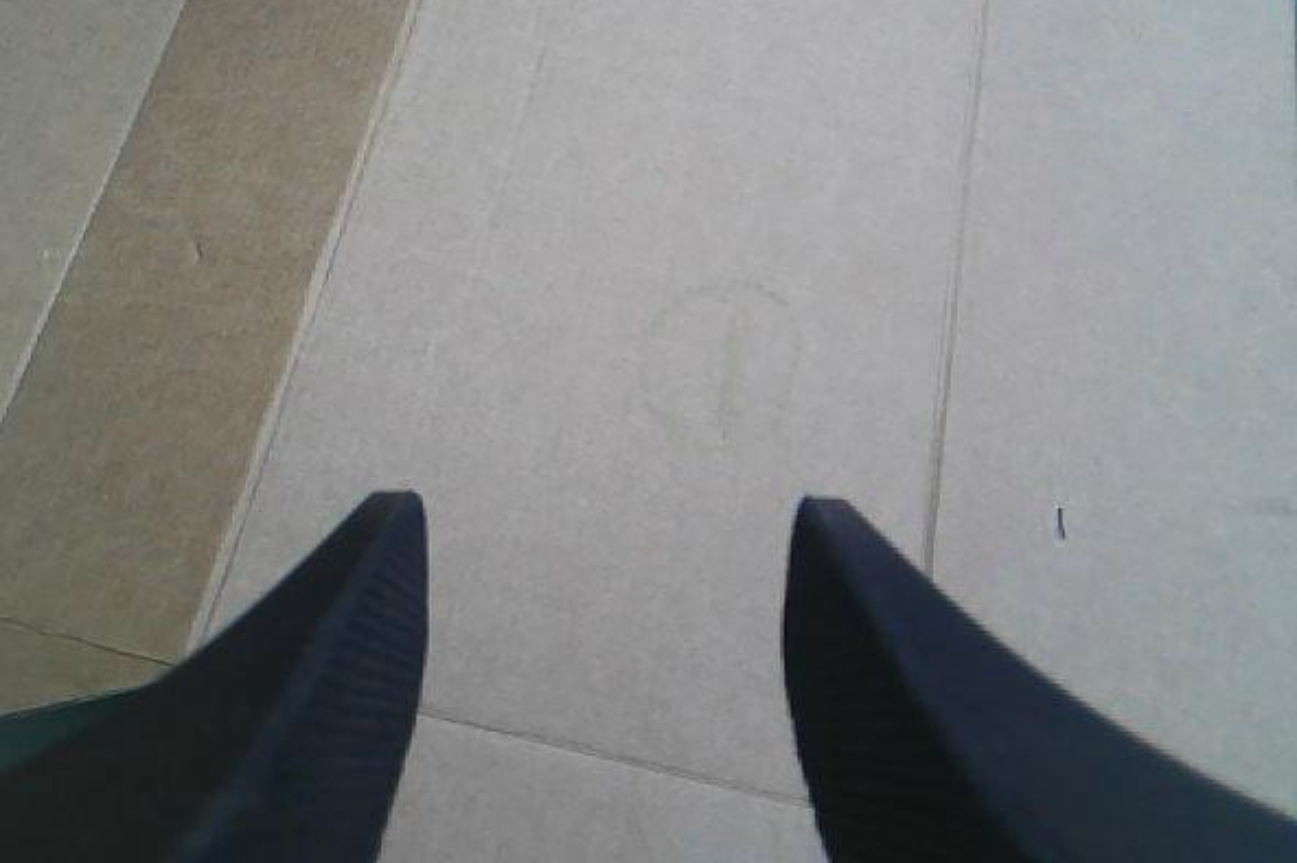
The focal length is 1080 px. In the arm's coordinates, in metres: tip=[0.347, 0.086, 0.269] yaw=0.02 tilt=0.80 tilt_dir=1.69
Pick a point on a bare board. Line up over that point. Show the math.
Bare board: at (730, 250)
Where the gripper would land: (661, 697)
Error right in the picture ≈ 0.023 m
Error up in the picture ≈ 0.129 m
Picture right, in the arm's axes = (cos(yaw), sin(yaw)) = (cos(0.02), sin(0.02)) = (1.000, 0.020)
Picture up, in the arm's axes = (-sin(yaw), cos(yaw)) = (-0.020, 1.000)
Move = error right * picture right + error up * picture up = 0.023 * (1.000, 0.020) + 0.129 * (-0.020, 1.000) = (0.020, 0.129) m
New position = tip + move = (0.347, 0.086) + (0.020, 0.129) = (0.367, 0.215) m
Length of the move = sqrt(0.020^2 + 0.129^2) = 0.131 m
Already lined up (within 0.02 m)? 0.131 >= 0.02, so no
